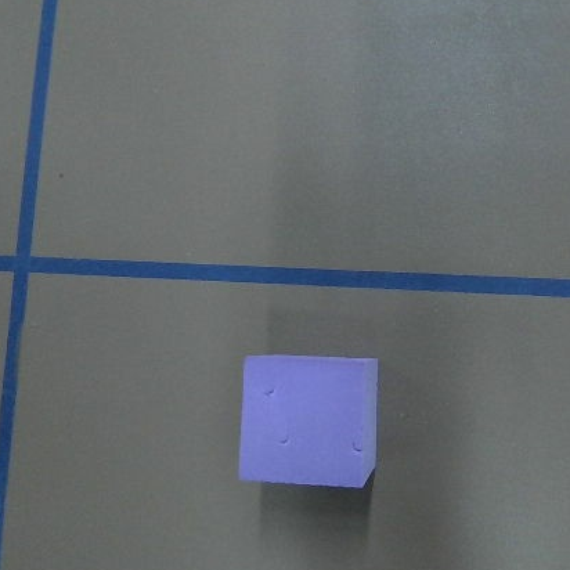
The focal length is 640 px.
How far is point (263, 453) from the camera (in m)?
0.311
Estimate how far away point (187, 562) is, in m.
0.372
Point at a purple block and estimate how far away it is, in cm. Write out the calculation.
Pixel: (309, 406)
Endpoints: (306, 484), (311, 356)
Span in pixels = √((311 - 306)² + (484 - 356)²) = 128 px
Real span ≈ 6.1 cm
Depth = focal length · real span / span in pixels = 640 · 6.1 / 128 = 30.5 cm
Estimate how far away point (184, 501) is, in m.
0.375
